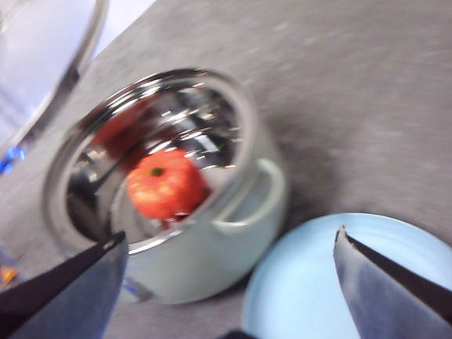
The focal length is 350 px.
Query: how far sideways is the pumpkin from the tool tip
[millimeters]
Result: Approximately 67mm to the left.
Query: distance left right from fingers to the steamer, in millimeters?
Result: 26mm to the left, more or less.
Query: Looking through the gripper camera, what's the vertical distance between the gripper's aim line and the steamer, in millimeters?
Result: The steamer is 102mm down.
